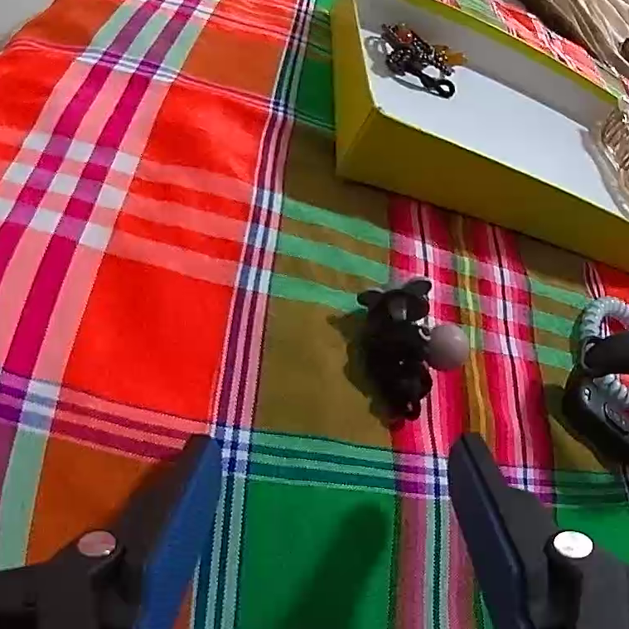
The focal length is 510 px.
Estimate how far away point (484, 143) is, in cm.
24.6
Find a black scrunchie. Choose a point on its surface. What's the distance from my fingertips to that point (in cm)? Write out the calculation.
Where the fingertips would meet: at (331, 445), depth ≈ 13.1 cm
Black scrunchie: at (399, 346), depth ≈ 15.1 cm
Ahead = object depth − fingertip depth = 15.1 − 13.1 = 2.0 cm
Right of the fingertips ≈ 2.0 cm
Down from the fingertips ≈ -2.5 cm
Total distance = √(ahead² + right² + down²) = √(2.0² + 2.0² + (-2.5)²) = 3.8 cm
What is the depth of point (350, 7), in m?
0.216
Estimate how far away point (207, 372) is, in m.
0.136
